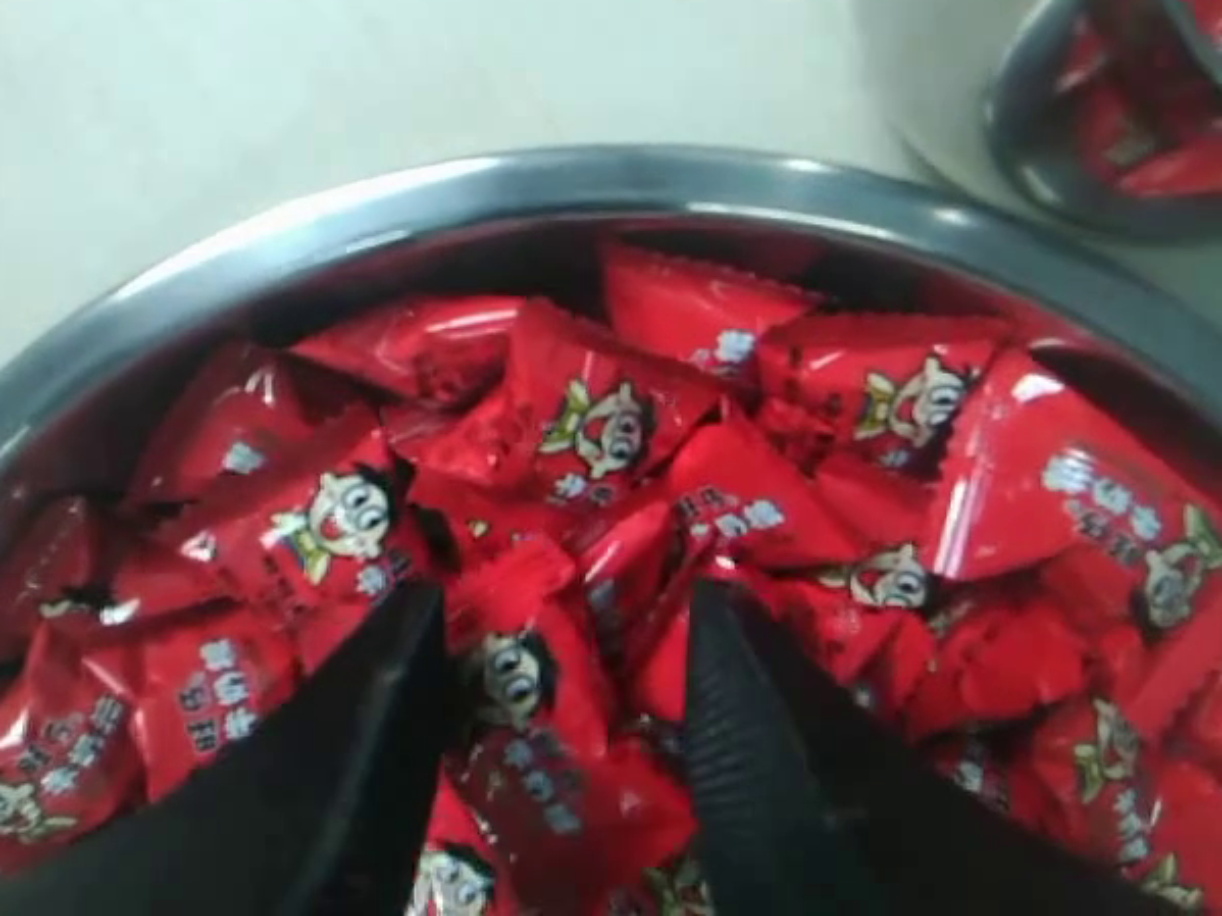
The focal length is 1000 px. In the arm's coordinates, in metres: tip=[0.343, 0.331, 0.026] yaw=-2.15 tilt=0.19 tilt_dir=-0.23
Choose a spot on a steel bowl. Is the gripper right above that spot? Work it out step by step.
Steel bowl: pixel (231, 251)
Going straight down, the gripper lands at: (566, 648)
Error right in the image ≈ -0.040 m
Error up in the image ≈ 0.047 m
Image right, in the arm's axes = (cos(yaw), sin(yaw)) = (cos(-2.15), sin(-2.15)) = (-0.547, -0.837)
Image up, in the arm's axes = (-sin(yaw), cos(yaw)) = (0.837, -0.547)
Move = error right * image right + error up * image up = -0.040 * (-0.547, -0.837) + 0.047 * (0.837, -0.547) = (0.061, 0.008) m
New position = tip + move = (0.343, 0.331) + (0.061, 0.008) = (0.404, 0.339) m
Length of the move = sqrt(0.061^2 + 0.008^2) = 0.062 m
Lined up (within 0.02 m)? 0.062 >= 0.02, so no
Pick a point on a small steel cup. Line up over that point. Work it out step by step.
Small steel cup: pixel (1035, 90)
Going straight down, the gripper lands at: (566, 648)
Error right in the image ≈ 0.046 m
Error up in the image ≈ 0.066 m
Image right, in the arm's axes = (cos(yaw), sin(yaw)) = (cos(-2.15), sin(-2.15)) = (-0.547, -0.837)
Image up, in the arm's axes = (-sin(yaw), cos(yaw)) = (0.837, -0.547)
Move = error right * image right + error up * image up = 0.046 * (-0.547, -0.837) + 0.066 * (0.837, -0.547) = (0.030, -0.075) m
New position = tip + move = (0.343, 0.331) + (0.030, -0.075) = (0.373, 0.256) m
Length of the move = sqrt(0.030^2 + (-0.075)^2) = 0.081 m
Already lined up (within 0.02 m)? 0.081 >= 0.02, so no
